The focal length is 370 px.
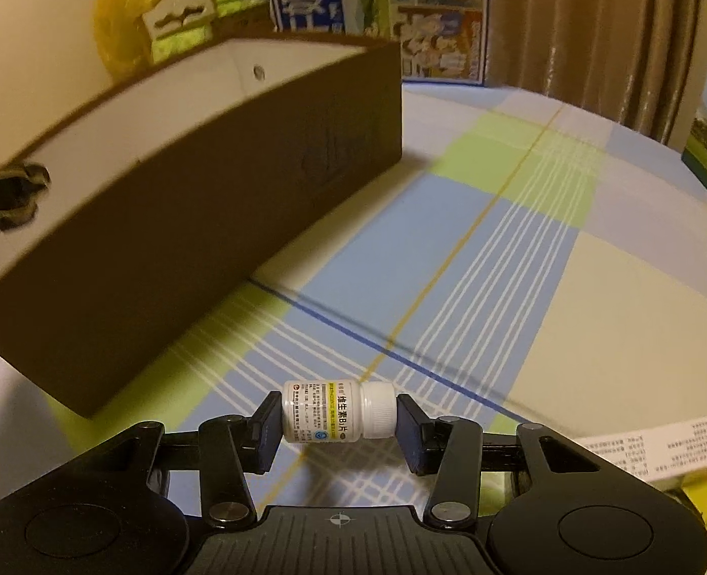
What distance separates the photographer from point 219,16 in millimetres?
1127

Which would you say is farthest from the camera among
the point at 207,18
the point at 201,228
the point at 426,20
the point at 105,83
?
the point at 105,83

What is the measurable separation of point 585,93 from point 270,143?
1.39 meters

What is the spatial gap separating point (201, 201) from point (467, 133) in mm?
291

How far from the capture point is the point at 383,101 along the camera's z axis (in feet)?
0.91

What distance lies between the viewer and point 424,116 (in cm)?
40.0

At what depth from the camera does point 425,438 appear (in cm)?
9.6

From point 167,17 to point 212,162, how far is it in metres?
1.43

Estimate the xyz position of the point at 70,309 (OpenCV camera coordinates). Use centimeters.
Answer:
(-14.8, 0.9, 15.8)

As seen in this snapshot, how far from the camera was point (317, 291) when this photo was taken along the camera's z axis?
0.25 meters

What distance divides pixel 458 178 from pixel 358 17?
0.916 ft

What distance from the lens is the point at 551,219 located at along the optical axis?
27.7cm

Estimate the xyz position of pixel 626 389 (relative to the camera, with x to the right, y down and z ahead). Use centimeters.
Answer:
(16.7, 5.8, 18.0)

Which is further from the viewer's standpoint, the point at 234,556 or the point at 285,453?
the point at 285,453

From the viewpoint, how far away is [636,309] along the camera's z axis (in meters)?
0.21

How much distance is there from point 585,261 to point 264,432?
0.832ft

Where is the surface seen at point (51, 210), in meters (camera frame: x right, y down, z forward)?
(-0.318, -0.088, 0.302)

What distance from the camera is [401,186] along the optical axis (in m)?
0.31

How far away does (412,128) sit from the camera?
1.249 feet

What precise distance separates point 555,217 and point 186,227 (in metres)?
0.27

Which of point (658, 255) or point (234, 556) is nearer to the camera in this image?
point (234, 556)

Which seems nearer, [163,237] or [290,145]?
[163,237]

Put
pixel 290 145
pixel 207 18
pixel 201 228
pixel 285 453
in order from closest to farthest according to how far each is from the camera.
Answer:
pixel 285 453
pixel 201 228
pixel 290 145
pixel 207 18
